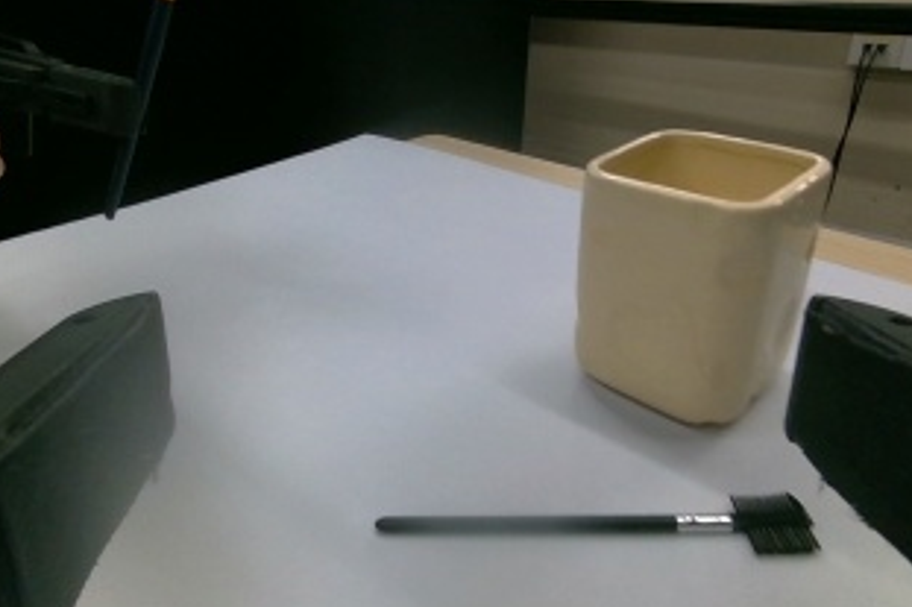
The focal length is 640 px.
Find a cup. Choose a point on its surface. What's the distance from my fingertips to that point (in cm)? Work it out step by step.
Where the fingertips would meet: at (468, 308), depth ≈ 11.2 cm
Cup: at (702, 200), depth ≈ 23.7 cm
Ahead = object depth - fingertip depth = 23.7 - 11.2 = 12.5 cm
Right of the fingertips ≈ 9.7 cm
Down from the fingertips ≈ -3.3 cm
Straight-line distance = √(ahead² + right² + down²) = √(12.5² + 9.7² + (-3.3)²) = 16.2 cm
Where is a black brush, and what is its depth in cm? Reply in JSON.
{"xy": [769, 517], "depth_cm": 23.7}
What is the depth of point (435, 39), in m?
1.298
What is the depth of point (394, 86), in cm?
126.9
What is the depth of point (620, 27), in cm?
156.8
